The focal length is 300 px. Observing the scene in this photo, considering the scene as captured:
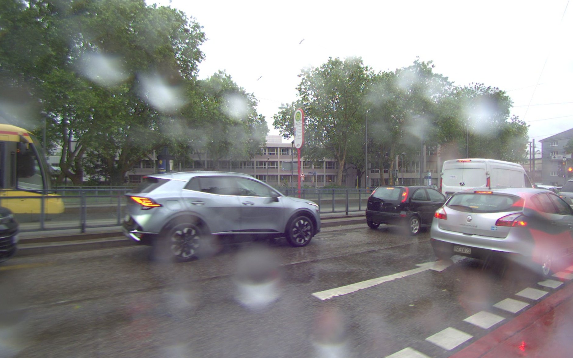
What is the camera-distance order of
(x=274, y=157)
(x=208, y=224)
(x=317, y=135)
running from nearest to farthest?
1. (x=208, y=224)
2. (x=317, y=135)
3. (x=274, y=157)

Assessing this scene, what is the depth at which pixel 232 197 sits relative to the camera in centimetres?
617

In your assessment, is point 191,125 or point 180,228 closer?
point 180,228

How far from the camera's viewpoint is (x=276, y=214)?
676 centimetres

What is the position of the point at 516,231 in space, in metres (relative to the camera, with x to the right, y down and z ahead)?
(3.55, 0.78, 4.63)

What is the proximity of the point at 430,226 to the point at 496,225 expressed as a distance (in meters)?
1.01

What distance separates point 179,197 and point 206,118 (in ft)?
99.8

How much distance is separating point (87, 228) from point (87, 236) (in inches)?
16.6

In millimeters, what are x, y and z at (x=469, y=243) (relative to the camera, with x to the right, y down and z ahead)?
(3056, 1043, 5012)

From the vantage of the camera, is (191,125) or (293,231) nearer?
(293,231)

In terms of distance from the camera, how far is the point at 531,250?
4538 mm

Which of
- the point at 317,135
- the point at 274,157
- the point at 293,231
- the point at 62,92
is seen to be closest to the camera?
the point at 293,231

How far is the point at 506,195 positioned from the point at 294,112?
7382 mm

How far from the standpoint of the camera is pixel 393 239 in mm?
8831

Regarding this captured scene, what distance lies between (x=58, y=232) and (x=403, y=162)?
63208 millimetres

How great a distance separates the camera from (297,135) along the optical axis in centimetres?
1075

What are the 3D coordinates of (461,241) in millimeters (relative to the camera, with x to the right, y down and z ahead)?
(2944, 1016, 5042)

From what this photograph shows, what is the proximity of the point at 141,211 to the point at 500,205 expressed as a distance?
6072 mm

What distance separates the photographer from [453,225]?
5.27 metres

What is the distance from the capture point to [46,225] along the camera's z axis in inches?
261

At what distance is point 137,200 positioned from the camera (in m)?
5.44

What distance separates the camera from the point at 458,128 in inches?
2369

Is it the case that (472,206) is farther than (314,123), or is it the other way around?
(314,123)
